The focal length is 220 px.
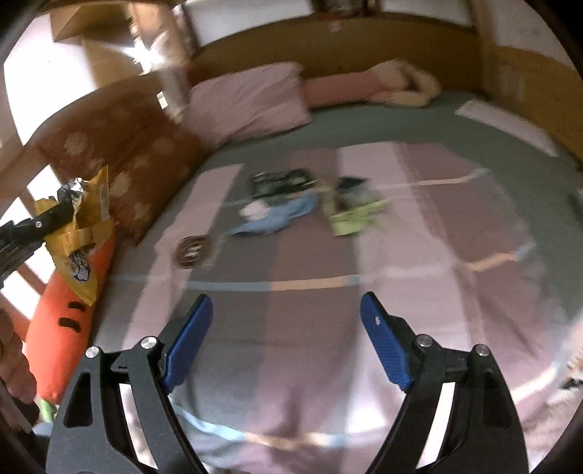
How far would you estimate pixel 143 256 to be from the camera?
1.400ft

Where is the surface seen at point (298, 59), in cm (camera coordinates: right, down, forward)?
(5.5, -99.6, 96.6)

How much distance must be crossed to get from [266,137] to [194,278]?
56.7 centimetres

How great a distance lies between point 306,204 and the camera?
1.260 ft

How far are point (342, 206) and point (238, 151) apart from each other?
50.2 cm

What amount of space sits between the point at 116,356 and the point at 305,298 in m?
0.24

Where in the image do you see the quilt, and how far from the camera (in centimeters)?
(291, 346), 23.8 centimeters

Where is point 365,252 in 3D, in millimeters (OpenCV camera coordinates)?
(109, 22, 306)

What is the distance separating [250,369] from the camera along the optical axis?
225 mm

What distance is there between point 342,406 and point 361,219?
0.822ft

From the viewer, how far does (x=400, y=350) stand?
6.9 cm

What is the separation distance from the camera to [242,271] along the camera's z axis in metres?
0.34

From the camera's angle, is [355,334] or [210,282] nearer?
[355,334]

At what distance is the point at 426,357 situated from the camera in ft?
0.20

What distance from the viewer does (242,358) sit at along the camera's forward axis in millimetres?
238

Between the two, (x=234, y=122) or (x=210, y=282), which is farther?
(x=234, y=122)

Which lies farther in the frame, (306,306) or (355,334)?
(306,306)

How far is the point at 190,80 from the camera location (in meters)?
0.95
